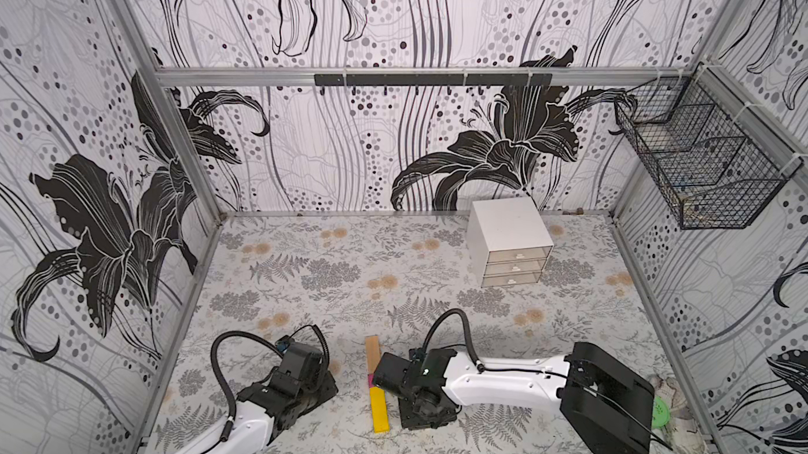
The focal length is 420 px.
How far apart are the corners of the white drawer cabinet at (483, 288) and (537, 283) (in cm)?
14.9
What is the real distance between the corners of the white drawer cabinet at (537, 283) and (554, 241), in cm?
14.3
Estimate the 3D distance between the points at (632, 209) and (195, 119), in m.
1.205
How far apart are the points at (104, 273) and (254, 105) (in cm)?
49.2
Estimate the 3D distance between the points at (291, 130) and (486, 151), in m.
0.510
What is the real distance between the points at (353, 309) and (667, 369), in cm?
71.8
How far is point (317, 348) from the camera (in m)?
0.717
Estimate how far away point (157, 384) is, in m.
0.969
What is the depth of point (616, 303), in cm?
104.5
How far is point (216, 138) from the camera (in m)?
1.073
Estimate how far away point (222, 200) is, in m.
1.237
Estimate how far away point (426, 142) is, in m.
1.104
